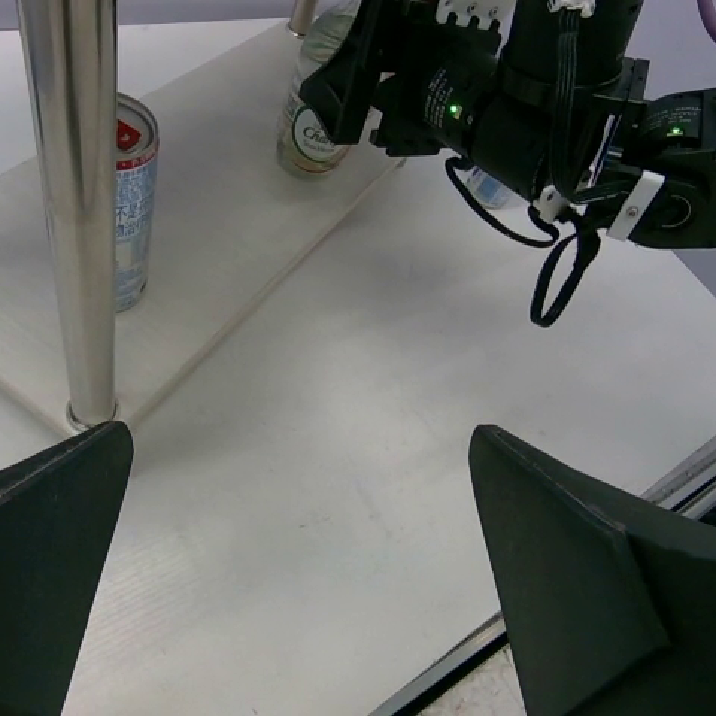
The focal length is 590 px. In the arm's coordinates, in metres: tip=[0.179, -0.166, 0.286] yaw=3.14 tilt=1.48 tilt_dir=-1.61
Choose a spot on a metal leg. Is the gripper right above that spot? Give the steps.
Metal leg: at (67, 36)
Spot straight below the gripper: (188, 622)
Gap right in the image ~ -0.071 m
Gap up in the image ~ 0.071 m
Image right, in the arm's axes = (cos(yaw), sin(yaw)) = (cos(3.14), sin(3.14)) = (-1.000, 0.002)
Image up, in the arm's axes = (-sin(yaw), cos(yaw)) = (-0.002, -1.000)
Move = gap right * image right + gap up * image up = -0.071 * (-1.000, 0.002) + 0.071 * (-0.002, -1.000) = (0.071, -0.071) m
Target = tip + move = (0.179, -0.166) + (0.071, -0.071) = (0.250, -0.237) m
Length of the move = sqrt(0.071**2 + (-0.071)**2) = 0.100 m
Lined up (within 0.02 m)? 0.100 >= 0.02, so no
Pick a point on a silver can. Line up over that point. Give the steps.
Silver can: at (137, 133)
Spot straight below the gripper: (188, 622)
Gap right in the image ~ -0.070 m
Gap up in the image ~ 0.188 m
Image right, in the arm's axes = (cos(yaw), sin(yaw)) = (cos(3.14), sin(3.14)) = (-1.000, 0.002)
Image up, in the arm's axes = (-sin(yaw), cos(yaw)) = (-0.002, -1.000)
Move = gap right * image right + gap up * image up = -0.070 * (-1.000, 0.002) + 0.188 * (-0.002, -1.000) = (0.070, -0.188) m
Target = tip + move = (0.179, -0.166) + (0.070, -0.188) = (0.249, -0.354) m
Length of the move = sqrt(0.070**2 + (-0.188)**2) = 0.201 m
Lined up already (within 0.02 m)? 0.201 >= 0.02, so no
